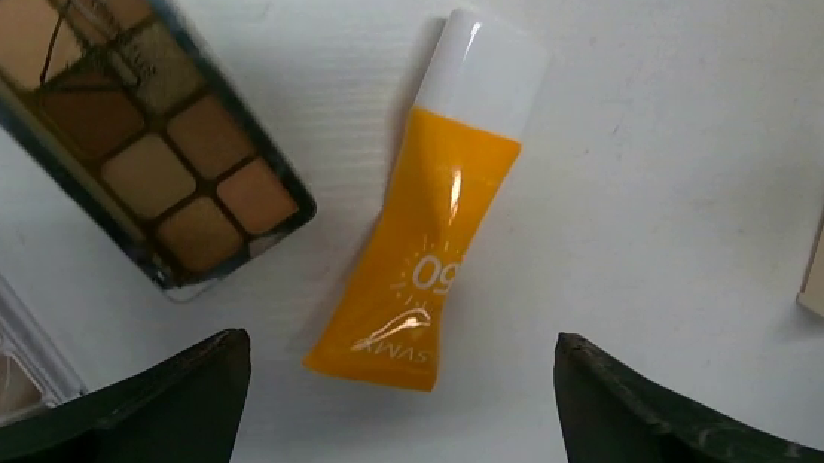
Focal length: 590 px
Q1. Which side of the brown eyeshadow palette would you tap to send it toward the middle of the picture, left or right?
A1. Left

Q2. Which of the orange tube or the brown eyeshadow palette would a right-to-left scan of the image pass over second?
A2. The brown eyeshadow palette

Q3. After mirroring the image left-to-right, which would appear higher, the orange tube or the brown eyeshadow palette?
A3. The brown eyeshadow palette

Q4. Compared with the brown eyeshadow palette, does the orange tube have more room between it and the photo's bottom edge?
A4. No

